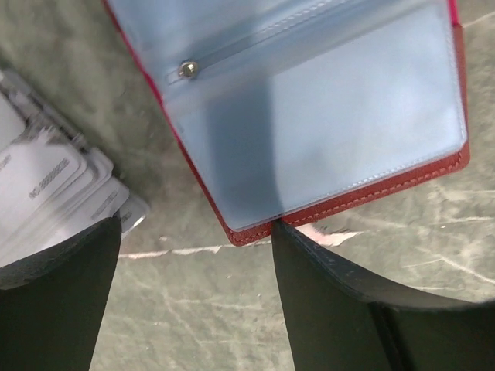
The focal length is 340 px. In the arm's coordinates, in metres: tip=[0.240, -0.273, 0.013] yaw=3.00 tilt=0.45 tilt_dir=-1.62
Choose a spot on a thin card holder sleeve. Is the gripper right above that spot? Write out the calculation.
Thin card holder sleeve: at (308, 89)
Spot straight below the gripper: (196, 220)
Gap right in the picture: about 0.041 m
Gap up in the picture: about 0.062 m
Picture right, in the arm's axes = (cos(yaw), sin(yaw)) = (cos(3.00), sin(3.00)) = (-0.990, 0.141)
Picture up, in the arm's axes = (-sin(yaw), cos(yaw)) = (-0.141, -0.990)
Move = gap right * picture right + gap up * picture up = 0.041 * (-0.990, 0.141) + 0.062 * (-0.141, -0.990) = (-0.049, -0.056) m
Target = tip + move = (0.240, -0.273) + (-0.049, -0.056) = (0.191, -0.329) m
Length of the move = sqrt((-0.049)^2 + (-0.056)^2) = 0.074 m
Lined up (within 0.02 m)? 0.074 >= 0.02, so no
